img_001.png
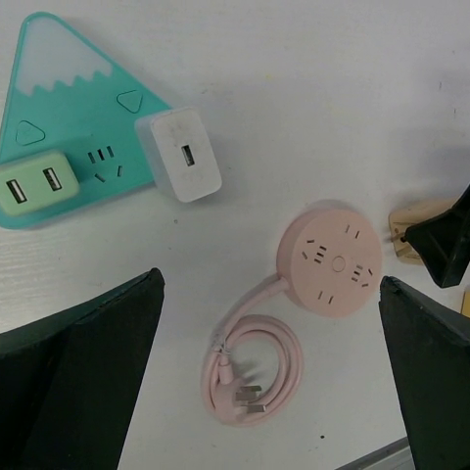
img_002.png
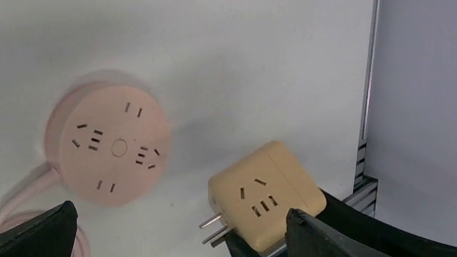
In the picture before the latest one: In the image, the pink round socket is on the right.
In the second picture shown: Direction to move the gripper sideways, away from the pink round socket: right.
